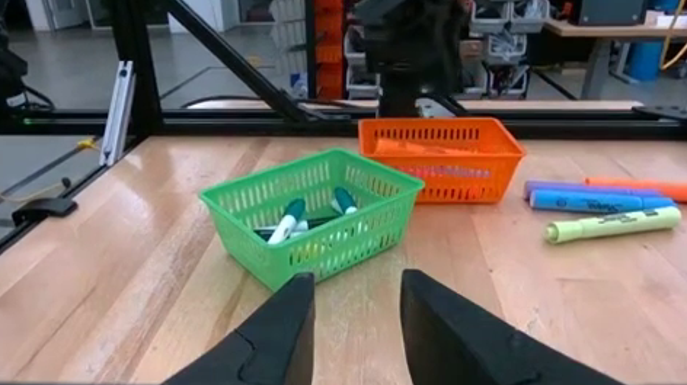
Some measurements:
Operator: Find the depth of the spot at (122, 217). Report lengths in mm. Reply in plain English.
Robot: Depth: 451 millimeters.
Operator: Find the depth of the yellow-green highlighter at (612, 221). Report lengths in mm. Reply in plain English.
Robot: Depth: 409 millimeters.
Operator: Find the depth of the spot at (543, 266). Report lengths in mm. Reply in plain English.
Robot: Depth: 375 millimeters.
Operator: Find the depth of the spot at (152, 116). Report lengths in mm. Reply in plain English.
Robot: Depth: 649 millimeters.
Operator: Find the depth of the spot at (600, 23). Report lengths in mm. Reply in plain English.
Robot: Depth: 2107 millimeters.
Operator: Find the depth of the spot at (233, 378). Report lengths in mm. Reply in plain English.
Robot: Depth: 58 millimeters.
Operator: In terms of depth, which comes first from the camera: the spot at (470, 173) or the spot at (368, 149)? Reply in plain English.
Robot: The spot at (470, 173) is closer to the camera.
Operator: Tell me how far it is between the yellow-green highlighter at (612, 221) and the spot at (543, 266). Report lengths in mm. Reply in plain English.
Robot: 83 millimeters or so.
